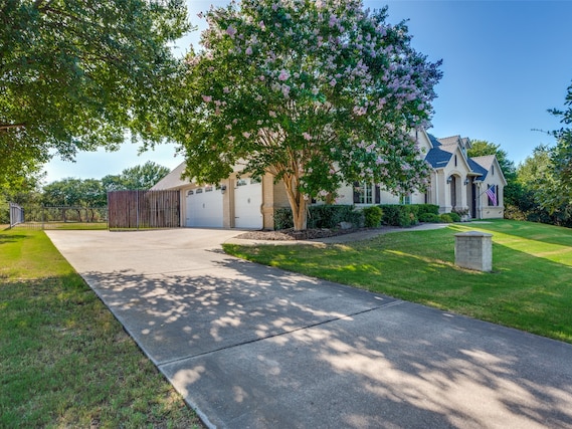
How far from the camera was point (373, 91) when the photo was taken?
30.7ft

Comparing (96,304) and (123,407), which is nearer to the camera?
(123,407)

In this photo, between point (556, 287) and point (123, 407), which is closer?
point (123, 407)

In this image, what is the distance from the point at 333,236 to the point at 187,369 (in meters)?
9.98

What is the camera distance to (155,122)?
883cm

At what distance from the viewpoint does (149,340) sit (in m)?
3.38

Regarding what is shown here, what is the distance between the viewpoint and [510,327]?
4.15 meters

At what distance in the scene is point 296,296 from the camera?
5.29m

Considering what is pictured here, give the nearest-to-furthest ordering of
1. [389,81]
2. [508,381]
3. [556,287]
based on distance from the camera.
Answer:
[508,381] → [556,287] → [389,81]

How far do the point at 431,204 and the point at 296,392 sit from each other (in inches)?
798

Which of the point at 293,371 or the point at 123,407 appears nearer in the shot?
the point at 123,407

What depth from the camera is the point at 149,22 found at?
686 cm

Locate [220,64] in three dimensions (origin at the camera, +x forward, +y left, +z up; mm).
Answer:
(9568, 1986, 4537)

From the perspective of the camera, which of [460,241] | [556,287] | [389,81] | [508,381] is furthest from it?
[389,81]

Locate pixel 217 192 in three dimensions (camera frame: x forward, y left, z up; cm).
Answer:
(2007, 436, 141)

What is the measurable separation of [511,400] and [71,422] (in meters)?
3.14

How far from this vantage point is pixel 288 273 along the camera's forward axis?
7140 millimetres

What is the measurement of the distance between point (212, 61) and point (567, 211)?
85.9ft

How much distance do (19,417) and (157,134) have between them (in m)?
8.41

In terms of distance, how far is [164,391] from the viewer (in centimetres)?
243

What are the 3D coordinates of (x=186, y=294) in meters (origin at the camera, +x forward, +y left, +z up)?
(5.23, 1.66, -1.34)

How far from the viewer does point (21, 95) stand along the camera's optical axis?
7.12m

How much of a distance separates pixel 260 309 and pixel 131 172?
55081 millimetres
